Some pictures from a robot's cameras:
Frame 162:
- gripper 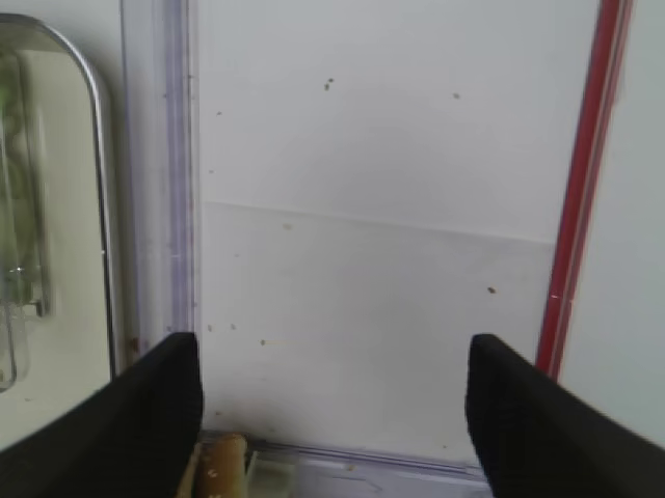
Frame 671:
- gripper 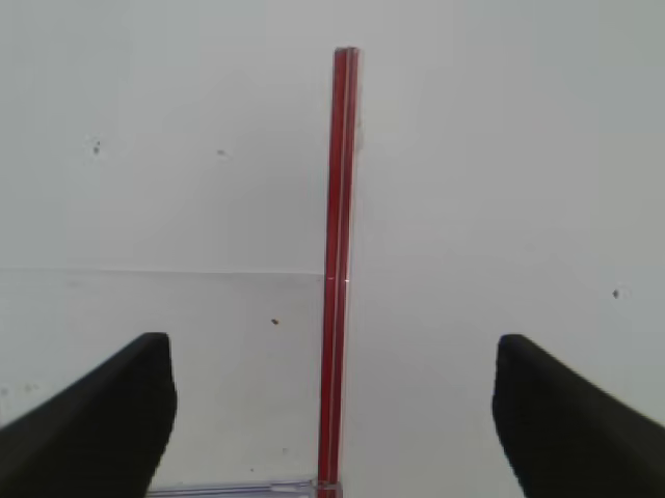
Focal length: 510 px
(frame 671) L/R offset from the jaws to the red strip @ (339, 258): 0.1 inches right
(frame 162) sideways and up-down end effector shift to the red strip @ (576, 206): 3.8 inches right and 0.3 inches up
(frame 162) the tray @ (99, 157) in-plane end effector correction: 3.8 inches left and 1.0 inches up
